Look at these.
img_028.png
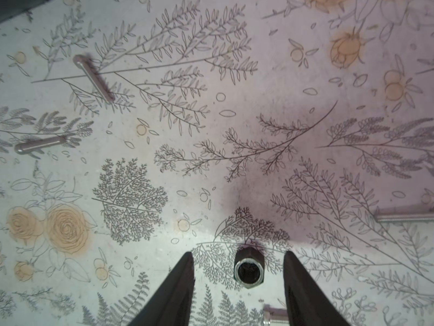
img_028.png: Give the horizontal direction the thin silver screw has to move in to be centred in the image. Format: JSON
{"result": "right"}
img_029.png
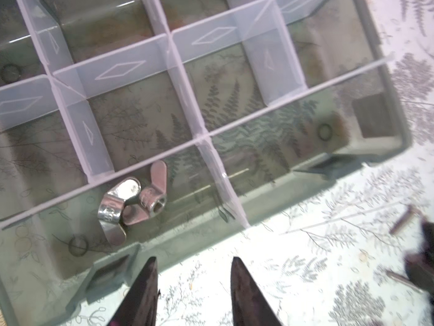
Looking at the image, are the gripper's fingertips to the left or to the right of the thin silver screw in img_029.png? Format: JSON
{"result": "left"}
